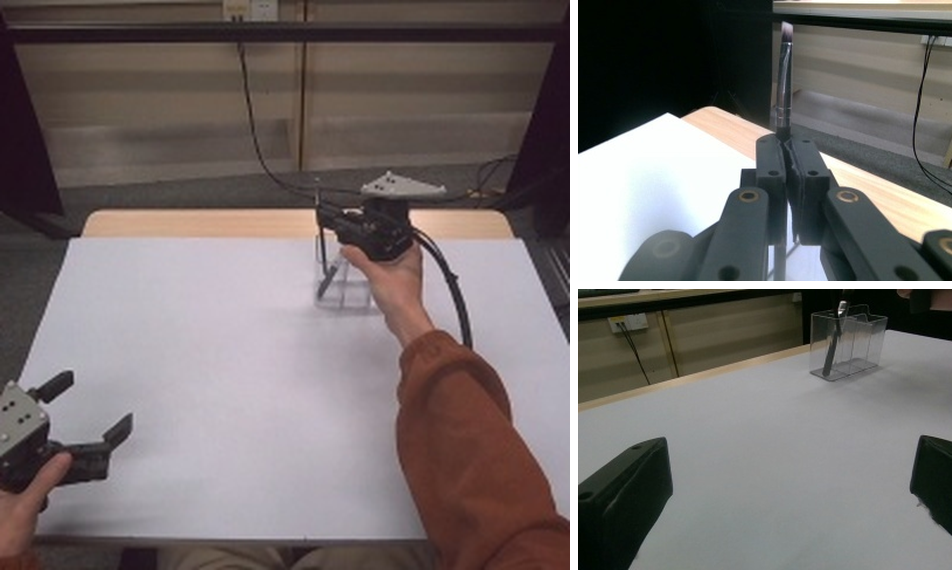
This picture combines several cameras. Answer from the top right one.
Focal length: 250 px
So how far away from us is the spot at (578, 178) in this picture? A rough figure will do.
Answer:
37 centimeters.
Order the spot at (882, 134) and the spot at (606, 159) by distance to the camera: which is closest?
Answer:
The spot at (606, 159).
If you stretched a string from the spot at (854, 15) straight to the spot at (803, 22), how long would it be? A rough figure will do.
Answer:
19 centimeters.
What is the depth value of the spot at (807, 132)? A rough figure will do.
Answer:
166 centimeters.
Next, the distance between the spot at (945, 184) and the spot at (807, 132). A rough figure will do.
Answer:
78 centimeters.
